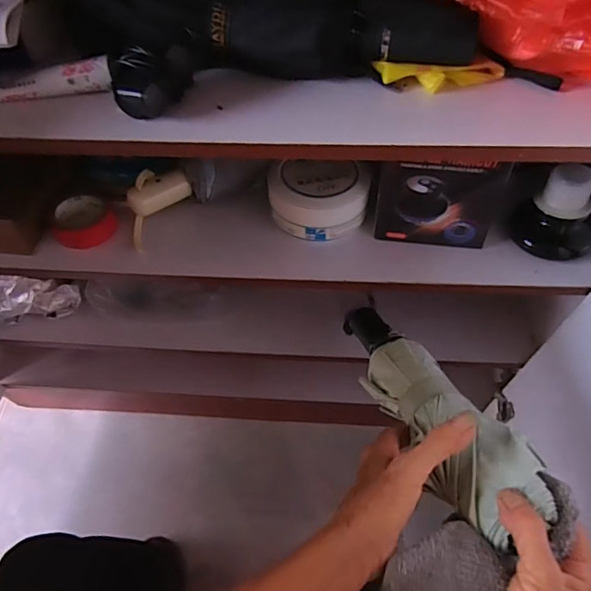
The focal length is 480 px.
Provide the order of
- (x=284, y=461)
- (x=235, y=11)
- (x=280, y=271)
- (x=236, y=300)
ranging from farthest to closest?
(x=284, y=461) → (x=236, y=300) → (x=280, y=271) → (x=235, y=11)

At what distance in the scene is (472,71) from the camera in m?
0.37

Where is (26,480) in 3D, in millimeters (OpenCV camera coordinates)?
(-436, 299, 781)

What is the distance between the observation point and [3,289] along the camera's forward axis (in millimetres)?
601

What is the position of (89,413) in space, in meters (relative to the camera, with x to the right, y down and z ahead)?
(-0.358, 0.206, 0.840)

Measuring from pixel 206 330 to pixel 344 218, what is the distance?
29.4 centimetres

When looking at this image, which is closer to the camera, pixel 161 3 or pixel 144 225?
pixel 161 3

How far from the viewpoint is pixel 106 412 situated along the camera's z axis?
33.40 inches

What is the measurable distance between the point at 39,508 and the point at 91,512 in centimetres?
7.9

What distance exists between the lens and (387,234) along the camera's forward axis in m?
0.49

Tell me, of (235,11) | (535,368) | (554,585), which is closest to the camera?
(554,585)

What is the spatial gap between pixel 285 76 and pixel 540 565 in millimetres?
370

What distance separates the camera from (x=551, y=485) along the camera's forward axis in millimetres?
337

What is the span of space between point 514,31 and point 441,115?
70 millimetres

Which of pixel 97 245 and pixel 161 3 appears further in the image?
pixel 97 245

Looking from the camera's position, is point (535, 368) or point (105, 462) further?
point (105, 462)

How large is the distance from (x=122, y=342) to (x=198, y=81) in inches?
16.42

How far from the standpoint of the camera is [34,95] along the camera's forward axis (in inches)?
14.41

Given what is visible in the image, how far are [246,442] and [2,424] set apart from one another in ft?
1.40

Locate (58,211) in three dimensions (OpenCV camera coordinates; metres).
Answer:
(-0.244, -0.086, 0.498)

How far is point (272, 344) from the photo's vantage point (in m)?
0.66

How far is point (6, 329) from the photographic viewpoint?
2.071 feet

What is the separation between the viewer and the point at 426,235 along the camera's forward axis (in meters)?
0.48
